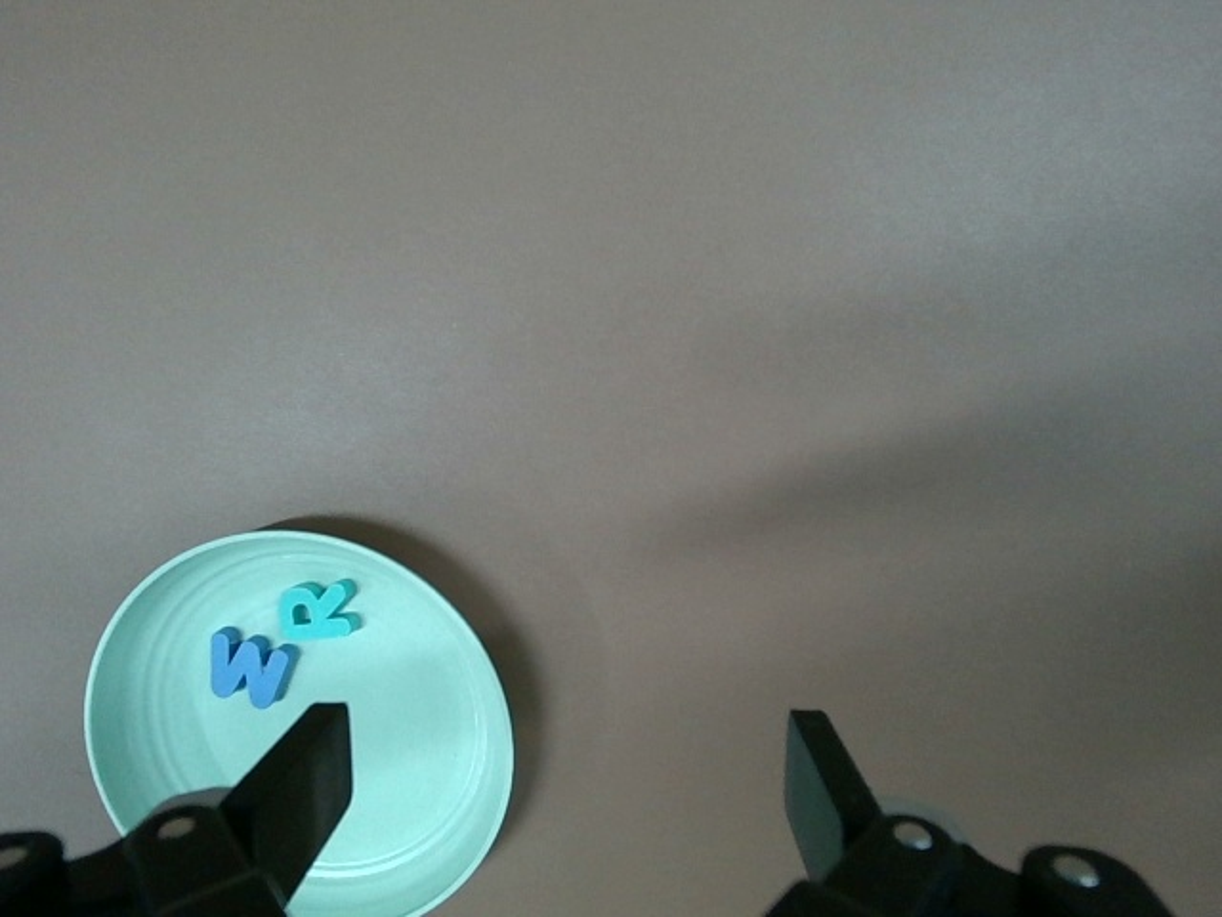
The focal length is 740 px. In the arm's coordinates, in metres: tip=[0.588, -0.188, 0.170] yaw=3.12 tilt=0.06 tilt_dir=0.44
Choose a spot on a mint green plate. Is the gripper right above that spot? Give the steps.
Mint green plate: at (411, 755)
Going straight down, the gripper lands at: (614, 558)
Error right in the image ≈ -0.100 m
Error up in the image ≈ -0.097 m
Image right, in the arm's axes = (cos(yaw), sin(yaw)) = (cos(3.12), sin(3.12)) = (-1.000, 0.022)
Image up, in the arm's axes = (-sin(yaw), cos(yaw)) = (-0.022, -1.000)
Move = error right · image right + error up · image up = -0.100 · (-1.000, 0.022) + (-0.097) · (-0.022, -1.000) = (0.102, 0.095) m
Target = tip + move = (0.588, -0.188) + (0.102, 0.095) = (0.690, -0.093) m
Length of the move = √(0.102² + 0.095²) = 0.139 m
Lined up (within 0.02 m)? 0.139 ≥ 0.02, so no
